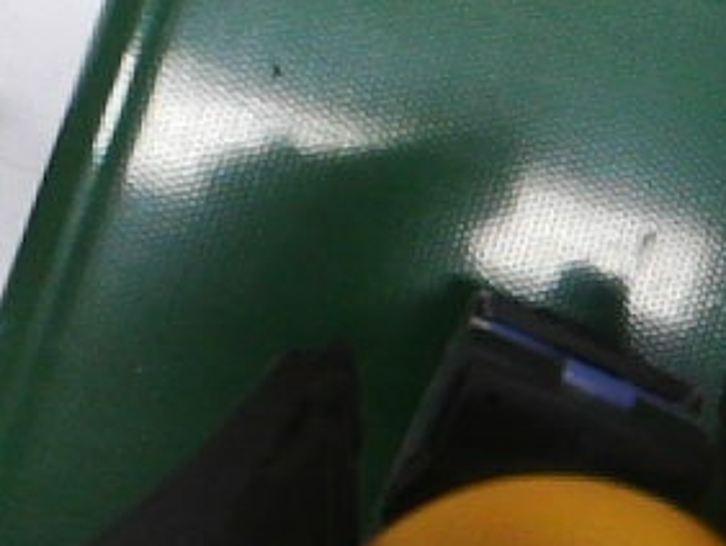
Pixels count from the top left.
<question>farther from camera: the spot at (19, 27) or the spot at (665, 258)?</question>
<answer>My answer is the spot at (19, 27).</answer>
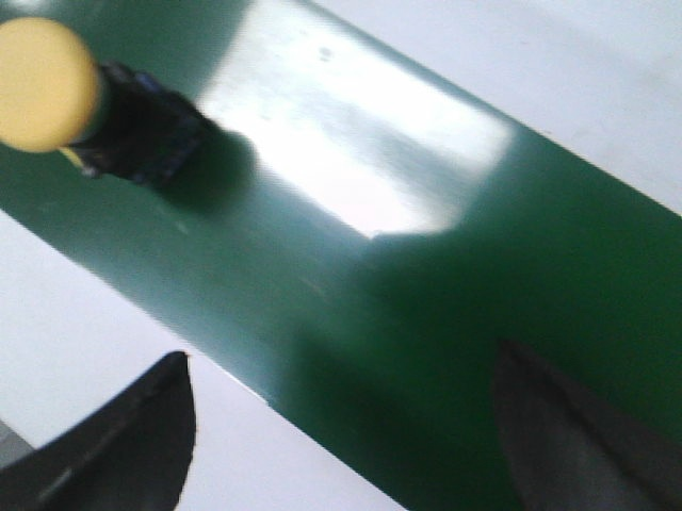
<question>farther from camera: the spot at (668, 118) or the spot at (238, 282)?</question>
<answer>My answer is the spot at (668, 118).</answer>
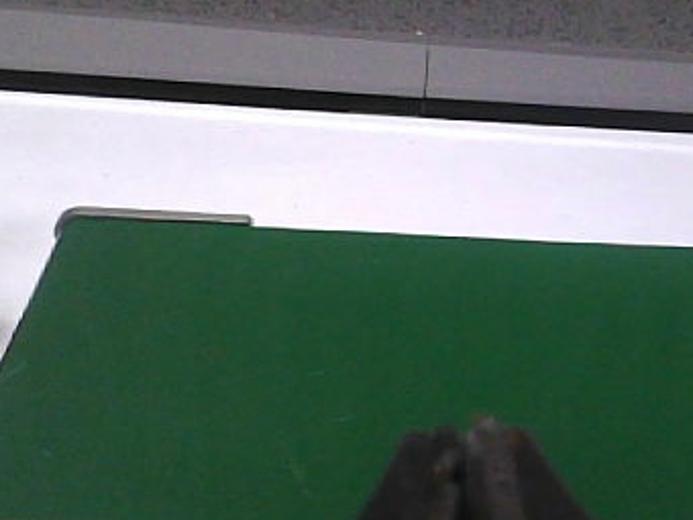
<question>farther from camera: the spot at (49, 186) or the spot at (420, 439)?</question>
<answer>My answer is the spot at (49, 186).</answer>
